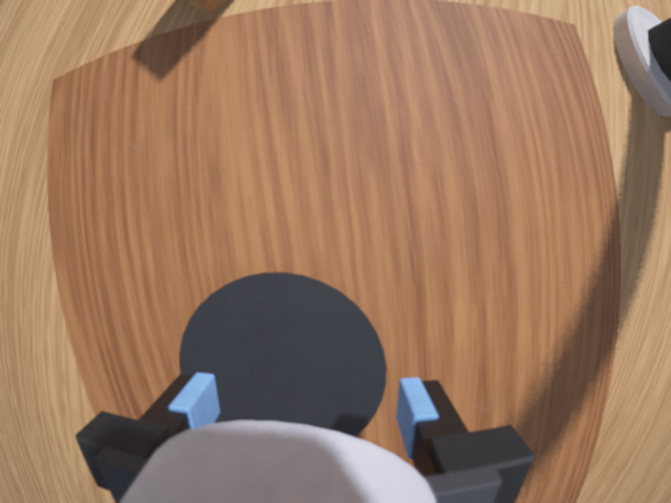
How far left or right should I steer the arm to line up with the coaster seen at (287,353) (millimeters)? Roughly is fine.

11 millimeters to the left

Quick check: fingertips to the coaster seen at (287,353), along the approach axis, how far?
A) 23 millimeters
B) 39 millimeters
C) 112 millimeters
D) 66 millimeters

B)

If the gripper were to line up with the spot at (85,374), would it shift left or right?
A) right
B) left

B)

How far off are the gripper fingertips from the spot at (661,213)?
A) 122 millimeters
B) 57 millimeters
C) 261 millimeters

C)

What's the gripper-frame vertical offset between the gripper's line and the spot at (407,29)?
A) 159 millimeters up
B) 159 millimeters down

A)

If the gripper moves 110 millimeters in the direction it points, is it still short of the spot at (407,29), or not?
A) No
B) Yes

A)

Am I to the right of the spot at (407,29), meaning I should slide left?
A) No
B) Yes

A)

